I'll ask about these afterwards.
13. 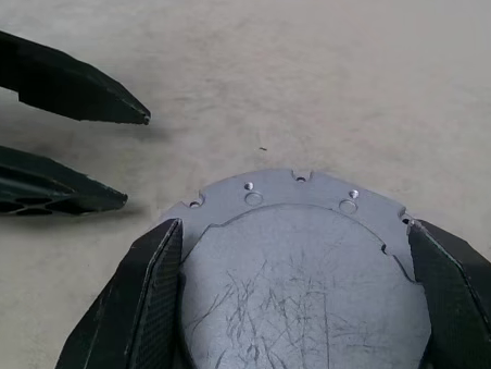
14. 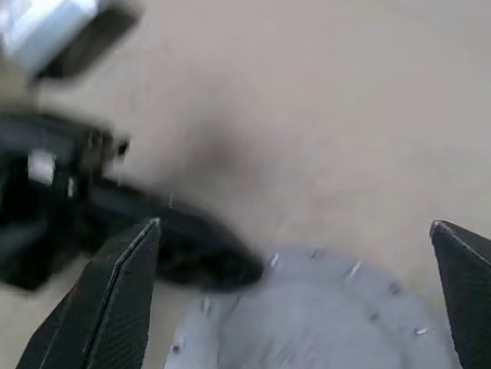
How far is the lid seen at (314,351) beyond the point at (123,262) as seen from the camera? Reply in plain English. From the camera, the lid seen at (314,351) is more distant than the point at (123,262) by 7.2 cm.
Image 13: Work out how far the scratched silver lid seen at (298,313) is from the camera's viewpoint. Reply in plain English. In camera coordinates, the scratched silver lid seen at (298,313) has a depth of 9.3 cm.
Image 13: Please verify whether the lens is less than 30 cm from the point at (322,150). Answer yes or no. yes
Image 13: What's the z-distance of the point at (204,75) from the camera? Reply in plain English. The point at (204,75) lies at roughly 19.8 cm from the camera.
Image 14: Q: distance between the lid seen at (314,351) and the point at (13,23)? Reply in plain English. The segment joining the lid seen at (314,351) and the point at (13,23) has a length of 14.5 cm.
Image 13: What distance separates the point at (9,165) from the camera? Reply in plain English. The distance from the camera to the point at (9,165) is 12.2 cm.
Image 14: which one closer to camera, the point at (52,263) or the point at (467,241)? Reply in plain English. Depth-wise, of the point at (52,263) and the point at (467,241), the nearer is the point at (467,241).
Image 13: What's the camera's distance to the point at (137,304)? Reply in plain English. Relative to the camera, the point at (137,304) sits at a depth of 7.5 cm.
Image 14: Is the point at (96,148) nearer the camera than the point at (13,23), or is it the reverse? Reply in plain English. From the camera's viewpoint, the closer of the point at (96,148) and the point at (13,23) is the point at (13,23).
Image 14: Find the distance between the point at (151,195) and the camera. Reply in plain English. The point at (151,195) has a depth from the camera of 16.3 cm.
